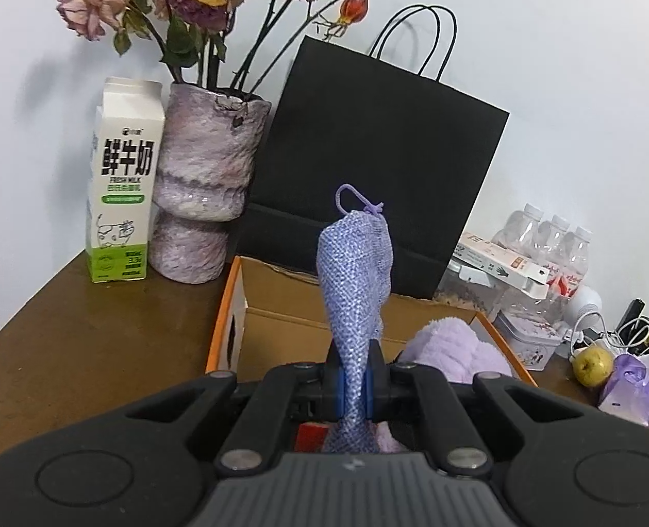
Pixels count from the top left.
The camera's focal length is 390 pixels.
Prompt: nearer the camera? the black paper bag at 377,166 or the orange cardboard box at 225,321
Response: orange cardboard box

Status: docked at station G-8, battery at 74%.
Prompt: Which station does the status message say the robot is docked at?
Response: Station G-8

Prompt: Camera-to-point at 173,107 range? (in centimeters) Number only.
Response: 37.9

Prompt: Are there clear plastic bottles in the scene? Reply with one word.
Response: Yes

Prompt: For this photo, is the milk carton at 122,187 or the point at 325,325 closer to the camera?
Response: milk carton at 122,187

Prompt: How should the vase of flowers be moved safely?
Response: Hold the vase firmly by its body, keep it upright and avoid knocking the blooms.

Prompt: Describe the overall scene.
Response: A gripper holds a bluish-purple woven cloth item above an open box on a brown tabletop. Behind it stand a carton, a vase of flowers and a large black bag against a pale wall. On the right are bottles, small containers, a white cable and a yellowish round fruit.

